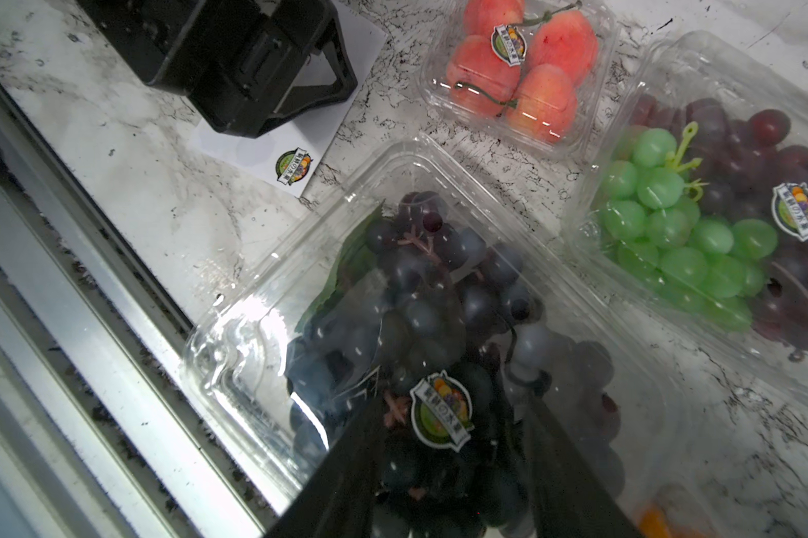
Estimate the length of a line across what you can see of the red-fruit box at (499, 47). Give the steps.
True size ≈ 12.4 cm
Edges: (441, 23), (600, 90)
Size in the image = √((600 - 441)² + (90 - 23)²) = 173 px
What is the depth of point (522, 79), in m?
0.201
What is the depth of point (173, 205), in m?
0.205
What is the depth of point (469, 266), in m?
0.155
